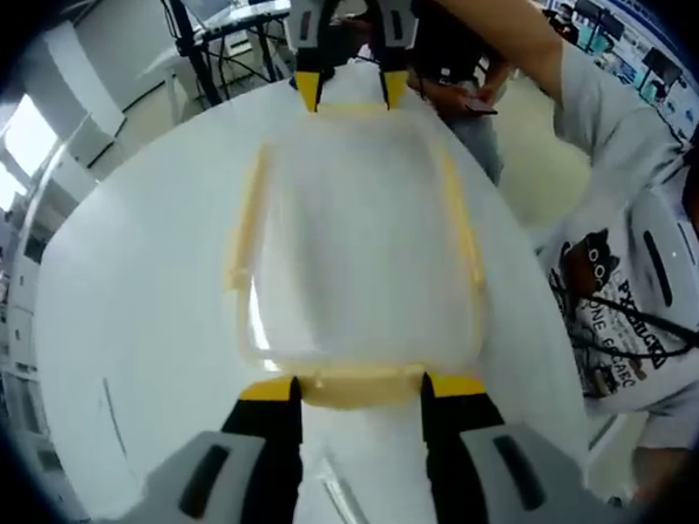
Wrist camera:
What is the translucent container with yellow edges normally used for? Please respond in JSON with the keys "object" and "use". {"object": "translucent container with yellow edges", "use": "storing and carrying items"}
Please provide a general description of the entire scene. A translucent container with yellow edges is positioned over a white table, with black and grey gripper fingers with yellow tips at its near and far ends. People stand around the far and right sides of the table, one of them wearing a light shirt with a dark cartoon print. The setting is a bright indoor room with desks and other equipment in the background.
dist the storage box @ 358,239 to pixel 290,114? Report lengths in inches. 9.7in
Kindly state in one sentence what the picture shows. The picture shows a clear container with yellow edges between gripper fingers over a white table, with people nearby.
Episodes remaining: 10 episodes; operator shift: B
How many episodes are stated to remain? 10 episodes
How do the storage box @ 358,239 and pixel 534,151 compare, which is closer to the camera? the storage box @ 358,239
